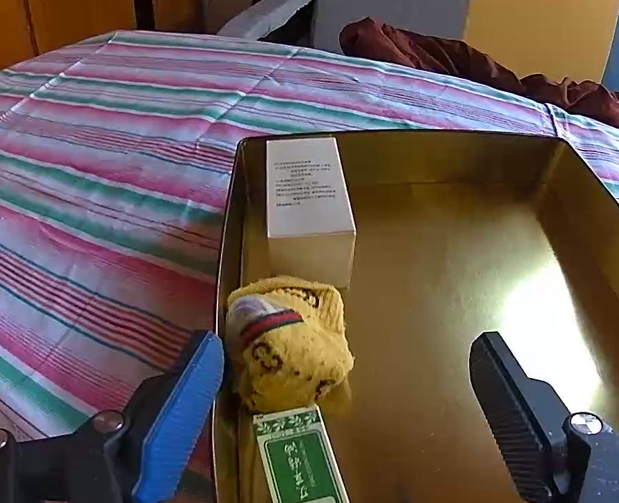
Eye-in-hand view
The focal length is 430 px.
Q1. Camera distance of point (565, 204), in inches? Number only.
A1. 12.3

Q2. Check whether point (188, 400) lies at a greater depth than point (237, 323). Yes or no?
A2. no

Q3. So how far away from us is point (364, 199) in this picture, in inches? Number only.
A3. 13.0

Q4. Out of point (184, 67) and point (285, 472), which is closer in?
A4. point (285, 472)

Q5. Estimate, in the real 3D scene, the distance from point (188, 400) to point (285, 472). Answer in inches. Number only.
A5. 3.7

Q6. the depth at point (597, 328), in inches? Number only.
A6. 9.6

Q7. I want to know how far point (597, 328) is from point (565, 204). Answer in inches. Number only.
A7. 4.7

